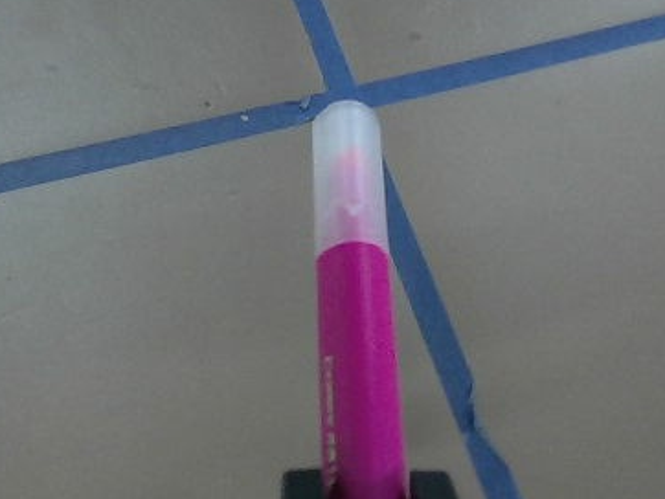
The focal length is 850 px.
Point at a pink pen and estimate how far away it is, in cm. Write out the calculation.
Position in the image: (357, 388)
Edges: (320, 386), (401, 381)
Size in the image = √((401 - 320)² + (386 - 381)²) = 81 px
Real size ≈ 1.5 cm
Depth = focal length × real size / size in the image = 850 × 1.5 / 81 = 15.7 cm
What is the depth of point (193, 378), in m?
0.25
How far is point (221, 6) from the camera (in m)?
0.30
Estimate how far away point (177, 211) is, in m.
0.27
